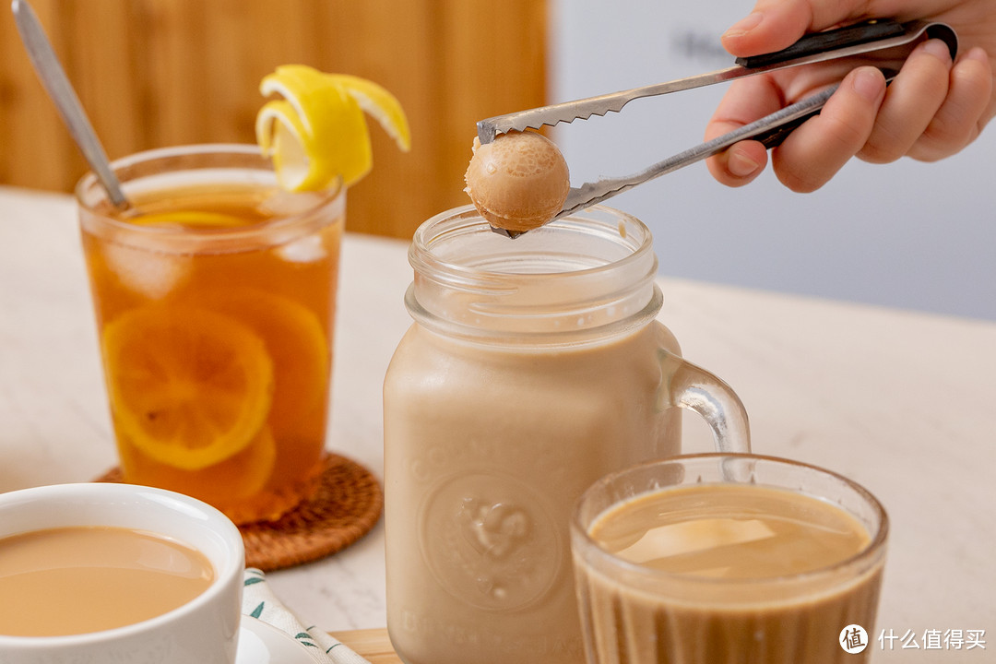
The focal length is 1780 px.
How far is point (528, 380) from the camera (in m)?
0.478
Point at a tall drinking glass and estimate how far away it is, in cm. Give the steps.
Location: (216, 324)
Endpoints: (189, 148), (243, 521)
Apparent size = sqrt((243 - 189)^2 + (521 - 148)^2) = 377 px
True size: about 12.3 cm
Depth = focal length * true size / apparent size = 1780 * 12.3 / 377 = 58.1 cm
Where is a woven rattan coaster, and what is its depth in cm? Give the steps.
Location: (313, 518)
Endpoints: (98, 480), (383, 501)
Apparent size = sqrt((383 - 98)^2 + (501 - 480)^2) = 286 px
True size: about 9.5 cm
Depth = focal length * true size / apparent size = 1780 * 9.5 / 286 = 59.1 cm
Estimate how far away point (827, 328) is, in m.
0.732
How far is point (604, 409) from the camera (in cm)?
47.4
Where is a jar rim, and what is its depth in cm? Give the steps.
Location: (533, 278)
Endpoints: (413, 280), (655, 277)
Apparent size = sqrt((655 - 413)^2 + (280 - 277)^2) = 242 px
True size: about 6.6 cm
Depth = focal length * true size / apparent size = 1780 * 6.6 / 242 = 48.5 cm
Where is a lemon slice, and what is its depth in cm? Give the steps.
Location: (186, 384)
Endpoints: (104, 327), (258, 433)
Apparent size = sqrt((258 - 104)^2 + (433 - 327)^2) = 187 px
True size: about 6.0 cm
Depth = focal length * true size / apparent size = 1780 * 6.0 / 187 = 57.1 cm
